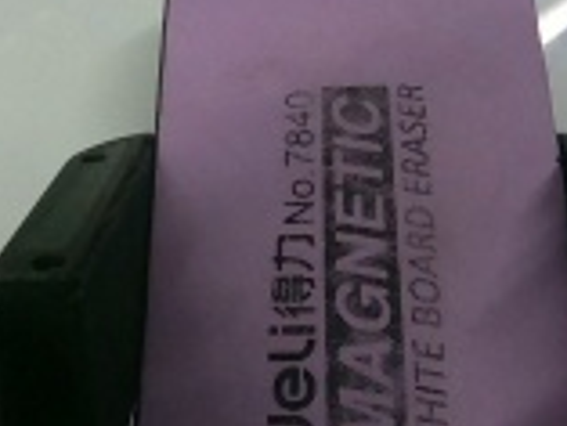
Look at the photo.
What is the distance between the camera and the spot at column 381, row 341?
7.9 cm.
Tell me the depth offset from the spot at column 366, row 189 to the spot at column 27, row 117.
5.5 cm.
what depth is the spot at column 276, row 19 at
9.2 cm.
Distance of the spot at column 243, row 131 from the lens?
8.8 cm.
Work out how far the spot at column 146, row 66 is from the camera's viewpoint.
14.0 cm.
